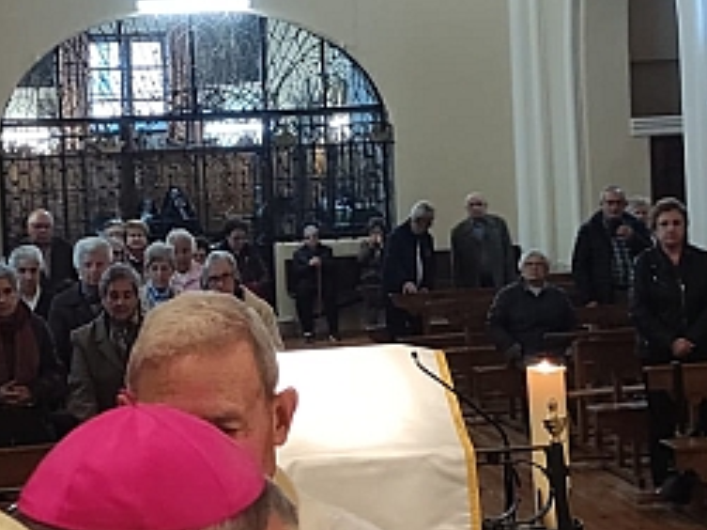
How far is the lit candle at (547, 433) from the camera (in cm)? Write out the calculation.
Opposite edges: (545, 358), (554, 526)
True span: about 31.2 cm
Span in pixels = sqrt((554 - 545)^2 + (526 - 358)^2) = 168 px
Focal length: about 1650 px
Distance from the camera = focal length * true span / span in pixels = 1650 * 31.2 / 168 = 306.4 cm
